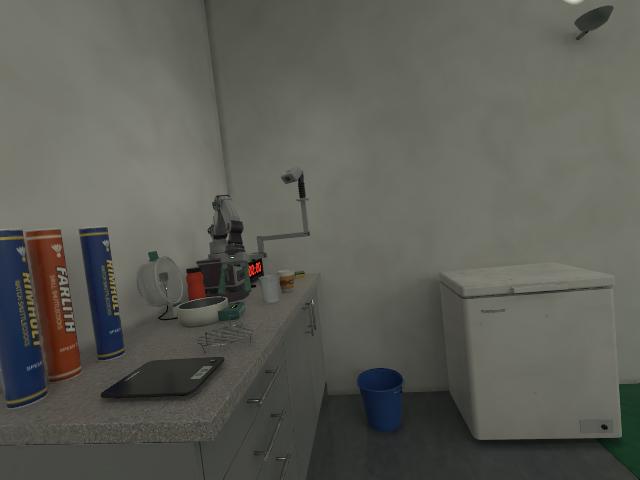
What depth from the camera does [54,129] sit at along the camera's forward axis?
3.186 ft

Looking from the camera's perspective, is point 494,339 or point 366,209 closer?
point 494,339

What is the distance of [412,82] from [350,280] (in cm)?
139.3

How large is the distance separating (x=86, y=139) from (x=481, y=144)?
2108mm

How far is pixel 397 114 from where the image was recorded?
2.06 m

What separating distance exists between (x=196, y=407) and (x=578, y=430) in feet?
6.20

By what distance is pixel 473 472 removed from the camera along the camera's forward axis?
144.7 centimetres

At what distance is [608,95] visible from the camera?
1893 mm

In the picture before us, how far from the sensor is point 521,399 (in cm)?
154.9

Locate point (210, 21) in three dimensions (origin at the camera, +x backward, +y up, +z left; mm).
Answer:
(-2173, 1548, 776)

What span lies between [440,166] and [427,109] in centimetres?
38.5

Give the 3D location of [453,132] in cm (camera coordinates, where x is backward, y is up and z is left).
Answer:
(-201.8, 70.7, -87.8)

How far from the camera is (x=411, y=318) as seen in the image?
83.72 inches

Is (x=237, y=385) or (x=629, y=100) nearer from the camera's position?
(x=237, y=385)

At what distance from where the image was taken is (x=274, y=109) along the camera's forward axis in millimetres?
2155

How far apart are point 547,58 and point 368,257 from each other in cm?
167.8

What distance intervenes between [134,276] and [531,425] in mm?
2010

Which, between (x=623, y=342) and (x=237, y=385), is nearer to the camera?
(x=237, y=385)

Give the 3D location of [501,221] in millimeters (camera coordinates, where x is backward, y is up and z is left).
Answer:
(-2015, 122, -1192)

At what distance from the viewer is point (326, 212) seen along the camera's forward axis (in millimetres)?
2154

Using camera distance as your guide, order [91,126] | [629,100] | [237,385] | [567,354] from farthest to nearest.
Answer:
[629,100] > [567,354] > [91,126] > [237,385]

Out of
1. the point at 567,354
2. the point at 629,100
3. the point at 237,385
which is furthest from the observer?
the point at 629,100

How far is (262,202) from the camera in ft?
7.24
